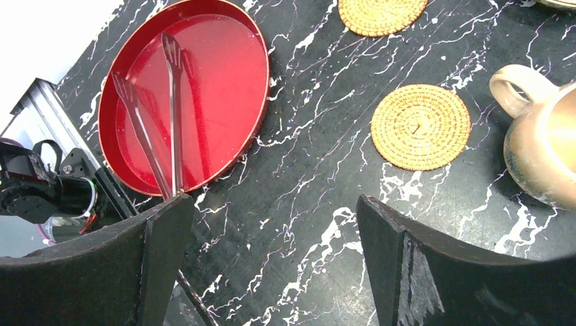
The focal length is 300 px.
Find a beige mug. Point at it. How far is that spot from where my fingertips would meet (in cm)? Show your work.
Where the fingertips would meet: pixel (272, 200), depth ≈ 14.9 cm
Beige mug: pixel (541, 135), depth ≈ 21.0 cm
Forward = object depth - fingertip depth = 21.0 - 14.9 = 6.1 cm
Right of the fingertips ≈ 19.0 cm
Down from the fingertips ≈ -4.0 cm
Straight-line distance = √(forward² + right² + down²) = √(6.1² + 19.0² + (-4.0)²) = 20.4 cm
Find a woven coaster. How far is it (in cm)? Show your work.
Position in the image: (420, 119)
Edge pixels: (420, 84), (420, 170)
Apparent span = 170 - 84 = 86 px
Actual span ≈ 9.6 cm
Depth = focal length · actual span / apparent span = 300 · 9.6 / 86 = 33.5 cm
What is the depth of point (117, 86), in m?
0.444
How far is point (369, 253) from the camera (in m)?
0.128
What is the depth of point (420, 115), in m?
0.319
